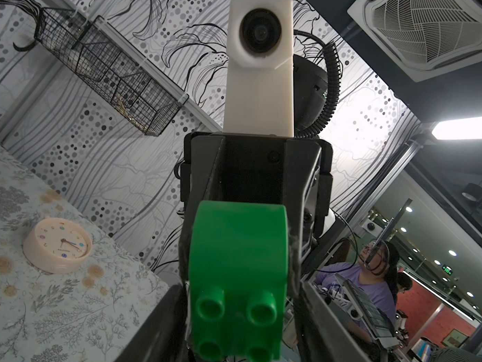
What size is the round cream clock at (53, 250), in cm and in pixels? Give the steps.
Real size ≈ 13.1 cm
Edge pixels: (40, 268), (75, 223)
Size in pixels = √((75 - 40)² + (268 - 223)²) = 57 px
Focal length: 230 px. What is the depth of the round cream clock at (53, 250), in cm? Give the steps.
Depth = focal length × real size / size in pixels = 230 × 13.1 / 57 = 52.9 cm
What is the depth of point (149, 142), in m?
0.808
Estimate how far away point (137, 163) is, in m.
0.803
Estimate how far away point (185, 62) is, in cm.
81.1
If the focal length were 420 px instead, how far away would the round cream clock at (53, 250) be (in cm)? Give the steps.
Depth = focal length × real size / size in pixels = 420 × 13.1 / 57 = 96.5 cm
